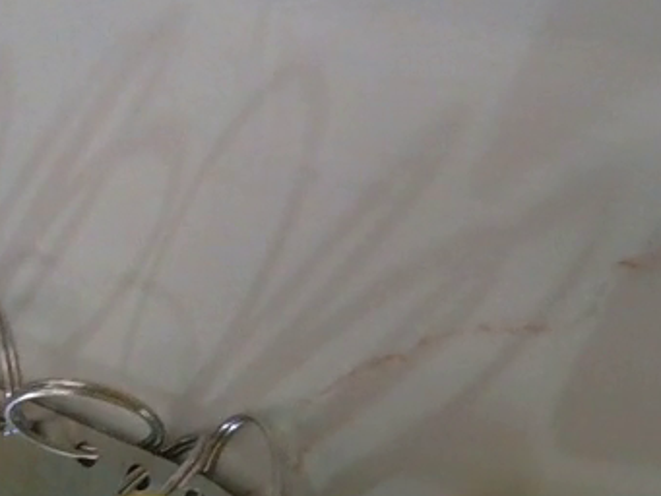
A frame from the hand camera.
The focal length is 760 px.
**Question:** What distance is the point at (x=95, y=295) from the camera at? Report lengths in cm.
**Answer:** roughly 11.9 centimeters

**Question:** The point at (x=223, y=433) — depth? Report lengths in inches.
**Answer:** roughly 4.4 inches

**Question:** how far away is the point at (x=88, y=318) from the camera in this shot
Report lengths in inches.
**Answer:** roughly 4.7 inches

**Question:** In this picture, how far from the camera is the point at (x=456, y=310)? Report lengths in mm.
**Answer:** roughly 100 millimeters

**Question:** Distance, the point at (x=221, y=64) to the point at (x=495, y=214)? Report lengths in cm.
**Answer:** roughly 4.5 centimeters

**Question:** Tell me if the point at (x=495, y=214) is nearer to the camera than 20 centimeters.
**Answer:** yes

